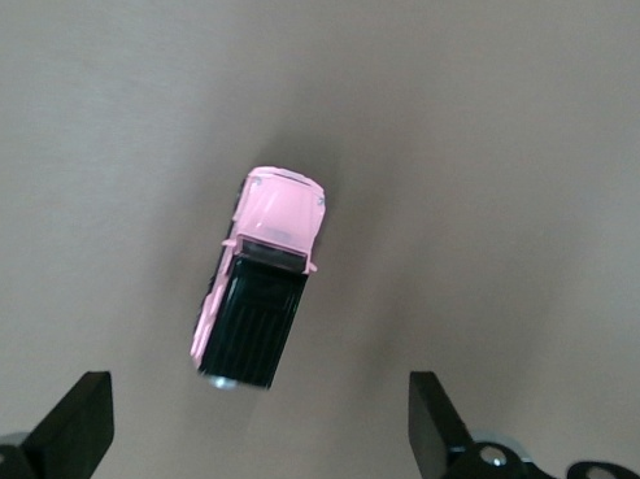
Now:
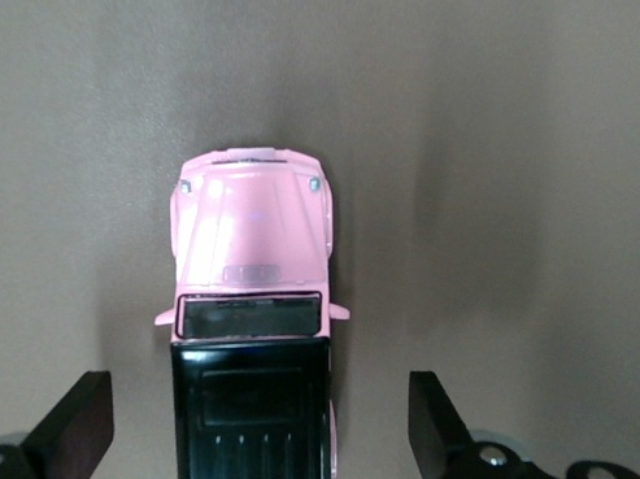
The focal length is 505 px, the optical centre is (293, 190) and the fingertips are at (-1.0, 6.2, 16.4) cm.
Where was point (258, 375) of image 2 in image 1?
[271, 281]
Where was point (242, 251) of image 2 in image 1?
[274, 222]
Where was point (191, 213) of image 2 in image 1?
[255, 195]
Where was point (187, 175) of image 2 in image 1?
[257, 174]
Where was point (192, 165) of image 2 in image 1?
[261, 170]
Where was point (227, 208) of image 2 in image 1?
[274, 198]
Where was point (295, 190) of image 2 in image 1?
[310, 201]
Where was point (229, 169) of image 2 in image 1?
[279, 179]
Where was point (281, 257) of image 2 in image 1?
[293, 231]
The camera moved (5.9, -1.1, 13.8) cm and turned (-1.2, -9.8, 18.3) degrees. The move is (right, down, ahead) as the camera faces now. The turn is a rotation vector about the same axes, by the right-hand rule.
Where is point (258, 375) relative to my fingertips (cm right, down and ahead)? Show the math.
In image 1: (271, 281)
Lens distortion: small
With the camera's turn undone = (271, 281) rotated by (1.2, 9.8, -18.3) degrees = (385, 260)
Disparity in x = 385 - 258 = 127 px
Pixels from centre = 385 - 293 = 92 px
Depth = (focal length * move right - pixels from centre * move ahead) / disparity = (505 * 5.9 - 92 * 13.8) / 127 = (2979.5 - 1269.6) / 127 = 1709.9 / 127 = 13.5 cm
Right of the camera = (x - centre x) * depth / focal length = (258 - 293) * 13.5 / 505 = -0.9 cm
Down from the camera = (y - centre y) * depth / focal length = (375 - 190) * 13.5 / 505 = 4.9 cm
From the fingertips = (right, down, depth) - fingertips = (-0.9, 4.9, 13.5) - (-1.0, 6.2, 16.4) = (0.1, -1.3, -2.9) cm
Between the fingers? maybe
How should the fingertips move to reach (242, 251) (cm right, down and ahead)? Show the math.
In image 1: (274, 222)
Lens distortion: small
With the camera's turn undone = (274, 222) rotated by (1.2, 9.8, -18.3) degrees = (369, 202)
Disparity in x = 369 - 242 = 127 px
Pixels from centre = 369 - 293 = 76 px
Depth = (focal length * move right - pixels from centre * move ahead) / disparity = (505 * 5.9 - 76 * 13.8) / 127 = (2979.5 - 1048.8) / 127 = 1930.7 / 127 = 15.2 cm
Right of the camera = (x - centre x) * depth / focal length = (242 - 293) * 15.2 / 505 = -1.5 cm
Down from the camera = (y - centre y) * depth / focal length = (251 - 190) * 15.2 / 505 = 1.8 cm
From the fingertips = (right, down, depth) - fingertips = (-1.5, 1.8, 15.2) - (-1.0, 6.2, 16.4) = (-0.5, -4.4, -1.2) cm
Between the fingers? no
